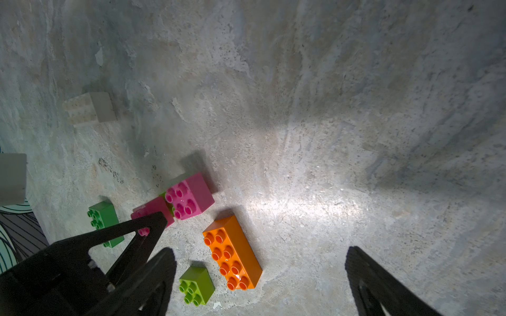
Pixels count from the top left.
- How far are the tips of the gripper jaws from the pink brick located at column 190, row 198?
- About 3.5 inches.
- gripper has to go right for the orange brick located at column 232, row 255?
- No.
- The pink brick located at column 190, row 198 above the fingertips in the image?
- Yes.
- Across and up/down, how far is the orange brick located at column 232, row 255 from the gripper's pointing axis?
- Left: 1.0 inches; down: 2.6 inches.
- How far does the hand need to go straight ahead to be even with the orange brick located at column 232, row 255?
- About 1.9 inches.
